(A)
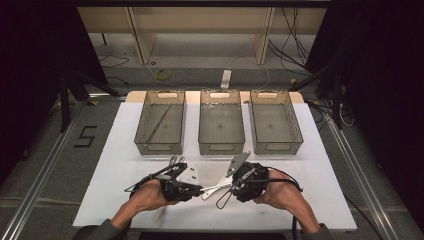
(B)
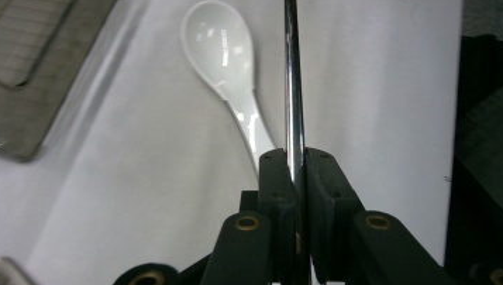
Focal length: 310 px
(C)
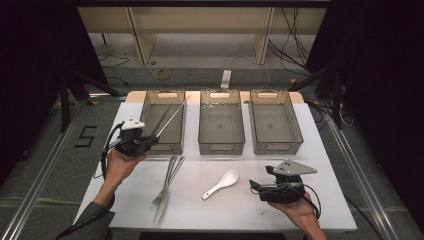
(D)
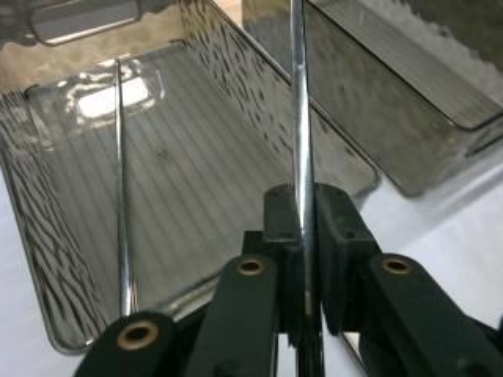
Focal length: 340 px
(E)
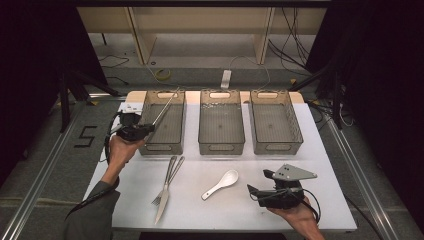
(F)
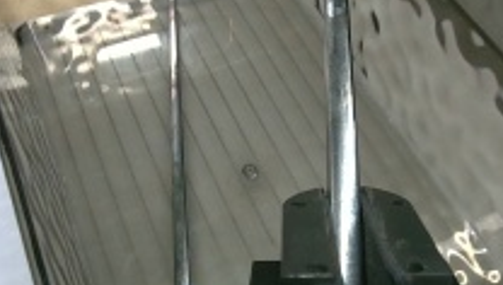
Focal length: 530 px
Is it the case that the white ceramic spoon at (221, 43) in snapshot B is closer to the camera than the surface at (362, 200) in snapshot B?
No.

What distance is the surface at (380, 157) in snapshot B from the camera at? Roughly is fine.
17 cm.

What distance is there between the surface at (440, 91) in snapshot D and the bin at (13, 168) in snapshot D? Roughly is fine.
33 cm.

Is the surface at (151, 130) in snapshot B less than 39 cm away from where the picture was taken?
Yes.

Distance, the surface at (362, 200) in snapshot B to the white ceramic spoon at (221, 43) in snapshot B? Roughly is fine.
13 cm.

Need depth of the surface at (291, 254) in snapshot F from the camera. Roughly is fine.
8 cm.

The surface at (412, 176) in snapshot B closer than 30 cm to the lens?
Yes.

